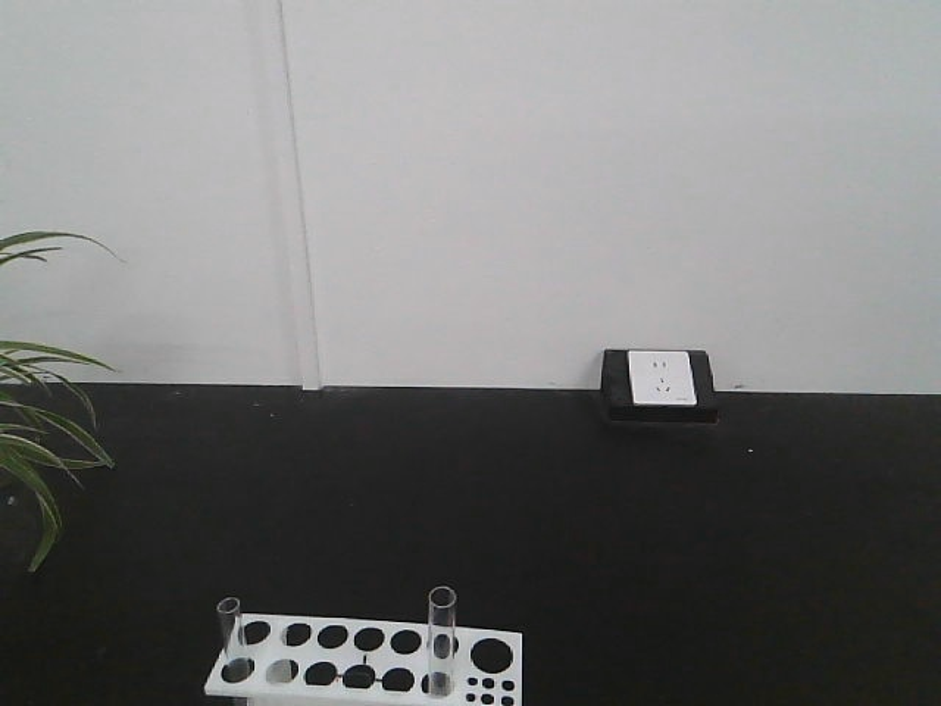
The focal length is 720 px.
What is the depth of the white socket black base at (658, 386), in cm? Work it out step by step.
Edges: (658, 350), (658, 422)
Actual size ≈ 10.4 cm
Size in the image = 422 - 350 = 72 px
Depth = focal length * actual size / size in the image = 720 * 10.4 / 72 = 104.0 cm
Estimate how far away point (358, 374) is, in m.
1.086
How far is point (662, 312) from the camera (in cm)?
102.8
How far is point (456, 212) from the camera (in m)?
0.980
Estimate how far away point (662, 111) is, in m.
0.919
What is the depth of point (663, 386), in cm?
99.7
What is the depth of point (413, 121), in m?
0.928
